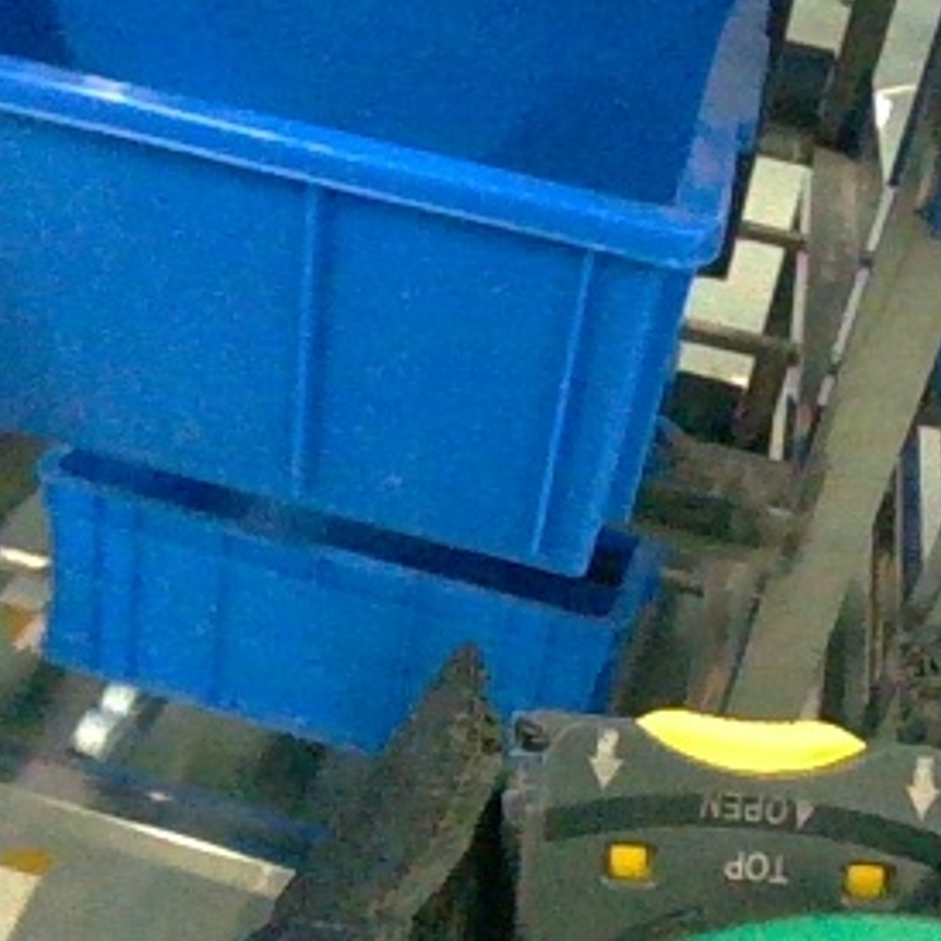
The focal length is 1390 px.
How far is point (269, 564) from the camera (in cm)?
91.3
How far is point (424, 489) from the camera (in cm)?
53.8
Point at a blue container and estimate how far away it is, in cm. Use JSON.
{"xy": [290, 619], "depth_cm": 93.3}
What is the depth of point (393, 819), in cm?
7.5
